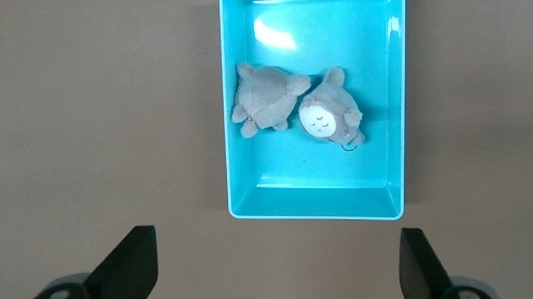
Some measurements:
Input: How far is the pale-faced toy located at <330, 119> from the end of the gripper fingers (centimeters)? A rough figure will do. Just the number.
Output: 42
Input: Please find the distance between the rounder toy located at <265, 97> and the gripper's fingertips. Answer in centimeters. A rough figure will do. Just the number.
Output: 43
